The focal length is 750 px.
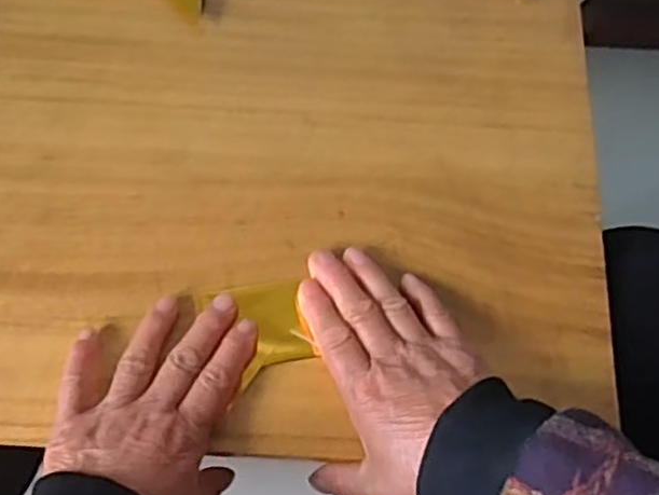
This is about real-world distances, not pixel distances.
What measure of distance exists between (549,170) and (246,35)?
216mm

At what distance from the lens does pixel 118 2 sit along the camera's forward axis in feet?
1.686

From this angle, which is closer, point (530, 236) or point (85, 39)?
point (530, 236)

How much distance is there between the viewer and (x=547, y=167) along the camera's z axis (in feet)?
1.562

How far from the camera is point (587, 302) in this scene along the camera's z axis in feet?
1.456

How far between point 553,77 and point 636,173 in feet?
2.555

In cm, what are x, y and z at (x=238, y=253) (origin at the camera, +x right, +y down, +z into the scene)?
(-5.4, 0.5, 44.4)

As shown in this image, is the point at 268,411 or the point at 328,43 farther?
the point at 328,43

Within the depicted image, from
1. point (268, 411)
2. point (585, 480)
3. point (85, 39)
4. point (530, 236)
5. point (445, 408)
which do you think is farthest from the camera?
point (85, 39)

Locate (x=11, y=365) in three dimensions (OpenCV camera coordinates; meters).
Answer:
(-0.175, 0.065, 0.405)

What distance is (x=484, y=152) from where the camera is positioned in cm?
48.0

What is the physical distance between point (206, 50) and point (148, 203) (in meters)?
0.117

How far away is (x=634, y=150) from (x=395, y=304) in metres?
0.926

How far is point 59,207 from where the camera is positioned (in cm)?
44.9

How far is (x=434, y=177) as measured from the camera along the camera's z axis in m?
0.470

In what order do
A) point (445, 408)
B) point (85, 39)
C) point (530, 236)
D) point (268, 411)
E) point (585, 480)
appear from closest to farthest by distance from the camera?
point (585, 480) < point (445, 408) < point (268, 411) < point (530, 236) < point (85, 39)

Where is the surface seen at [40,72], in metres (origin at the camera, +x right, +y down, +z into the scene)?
(-0.186, -0.111, 0.490)

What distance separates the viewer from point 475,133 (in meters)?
0.486

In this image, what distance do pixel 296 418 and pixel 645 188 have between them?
3.167ft

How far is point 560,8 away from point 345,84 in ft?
0.533

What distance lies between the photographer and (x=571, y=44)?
52.1 centimetres

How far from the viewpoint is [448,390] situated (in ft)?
1.219
